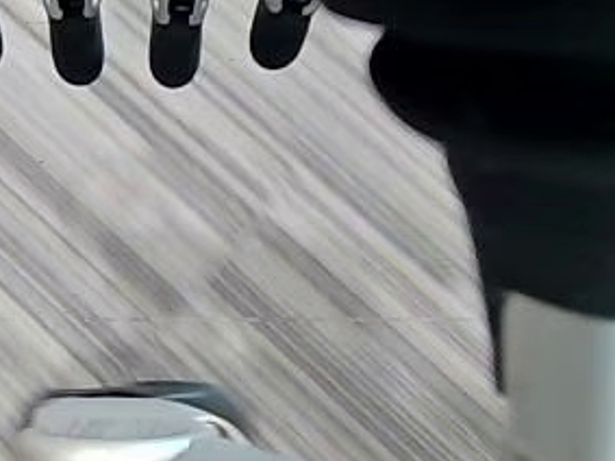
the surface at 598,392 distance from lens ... 0.071 m.
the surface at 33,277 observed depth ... 0.593 m.
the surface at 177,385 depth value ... 0.615 m.
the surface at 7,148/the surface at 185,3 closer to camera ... The surface at 185,3.
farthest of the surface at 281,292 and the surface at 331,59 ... The surface at 331,59.
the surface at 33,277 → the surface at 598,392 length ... 0.593 m.
